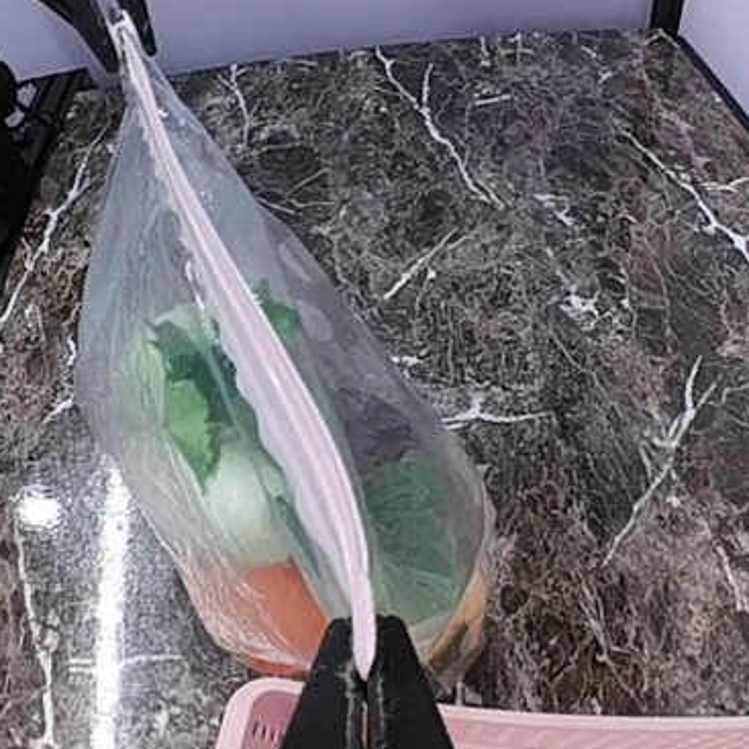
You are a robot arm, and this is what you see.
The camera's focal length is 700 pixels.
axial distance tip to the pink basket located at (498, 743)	10 cm
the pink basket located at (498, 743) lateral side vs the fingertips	right
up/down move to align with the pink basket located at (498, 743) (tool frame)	down 23 cm
